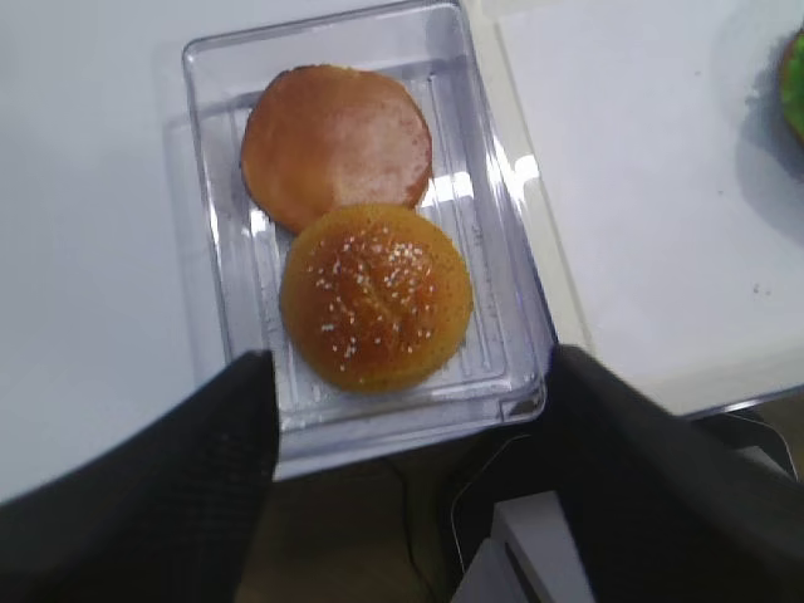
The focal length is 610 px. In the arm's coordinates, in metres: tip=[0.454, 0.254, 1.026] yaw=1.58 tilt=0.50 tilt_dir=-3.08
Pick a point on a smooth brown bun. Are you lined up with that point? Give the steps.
Smooth brown bun: pixel (334, 146)
Where the gripper would land: (414, 380)
Gap right in the image ≈ -0.038 m
Gap up in the image ≈ 0.114 m
Image right, in the arm's axes = (cos(yaw), sin(yaw)) = (cos(1.58), sin(1.58)) = (-0.009, 1.000)
Image up, in the arm's axes = (-sin(yaw), cos(yaw)) = (-1.000, -0.009)
Move = gap right × image right + gap up × image up = -0.038 × (-0.009, 1.000) + 0.114 × (-1.000, -0.009) = (-0.114, -0.039) m
New position = tip + move = (0.454, 0.254) + (-0.114, -0.039) = (0.340, 0.215) m
Length of the move = √((-0.114)² + (-0.039)²) = 0.120 m
Lined up (within 0.02 m)? 0.120 ≥ 0.02, so no
